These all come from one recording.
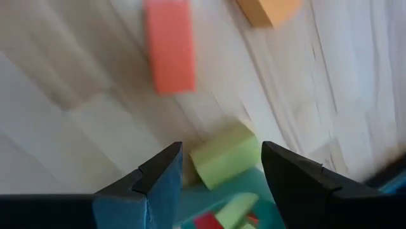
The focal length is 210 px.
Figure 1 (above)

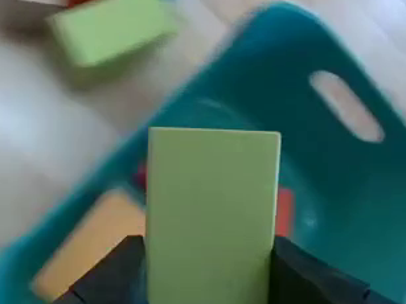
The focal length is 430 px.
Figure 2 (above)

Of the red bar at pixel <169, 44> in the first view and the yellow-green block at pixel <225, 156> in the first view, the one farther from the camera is the yellow-green block.
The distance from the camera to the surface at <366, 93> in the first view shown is 0.241 meters.
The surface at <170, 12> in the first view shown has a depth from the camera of 0.130 meters.
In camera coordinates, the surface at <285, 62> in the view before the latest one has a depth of 0.198 meters.
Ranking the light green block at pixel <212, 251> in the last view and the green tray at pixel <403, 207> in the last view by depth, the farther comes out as the green tray.
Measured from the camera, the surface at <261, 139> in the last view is 0.096 meters away.
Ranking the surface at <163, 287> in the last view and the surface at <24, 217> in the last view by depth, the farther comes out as the surface at <24, 217> in the last view.
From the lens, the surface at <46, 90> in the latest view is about 0.227 meters away.
